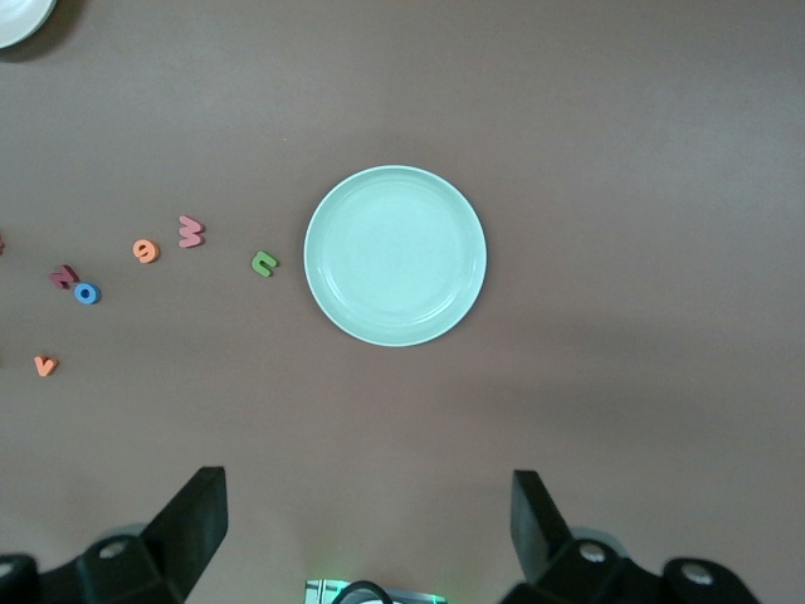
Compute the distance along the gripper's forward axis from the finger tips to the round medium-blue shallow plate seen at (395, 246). 15.6 inches along the approach axis.
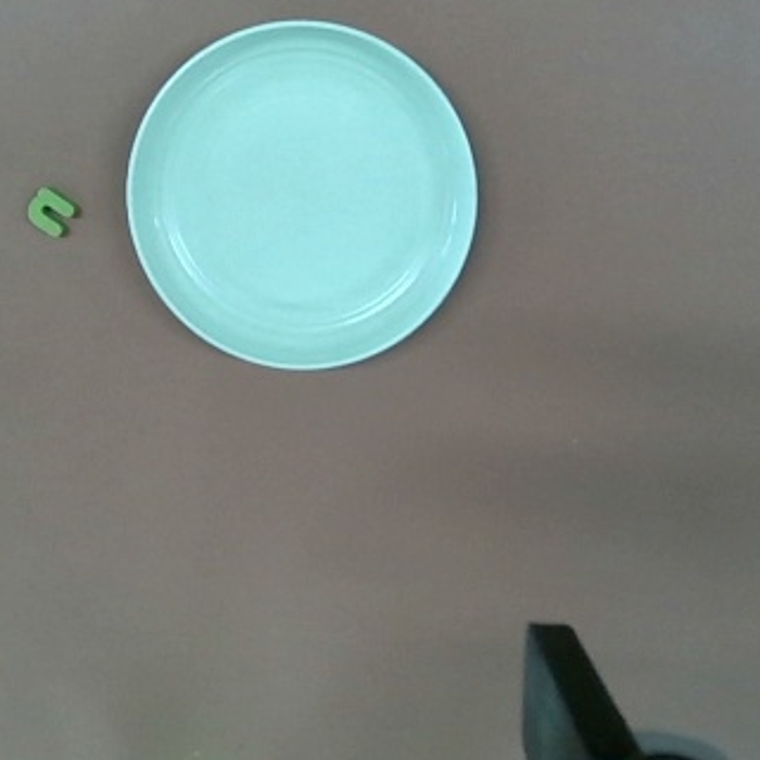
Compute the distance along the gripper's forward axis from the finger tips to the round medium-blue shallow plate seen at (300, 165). 15.2 inches along the approach axis.
